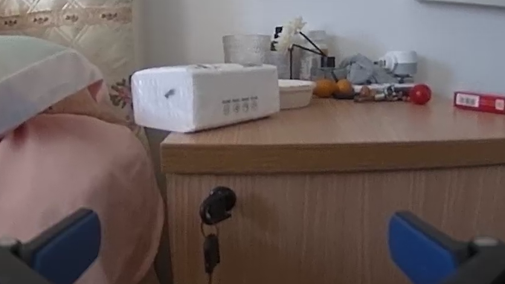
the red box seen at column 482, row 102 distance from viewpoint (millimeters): 516
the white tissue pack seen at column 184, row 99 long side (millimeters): 156
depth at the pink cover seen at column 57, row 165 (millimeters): 396
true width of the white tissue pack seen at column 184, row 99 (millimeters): 59
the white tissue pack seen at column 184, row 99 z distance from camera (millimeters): 399
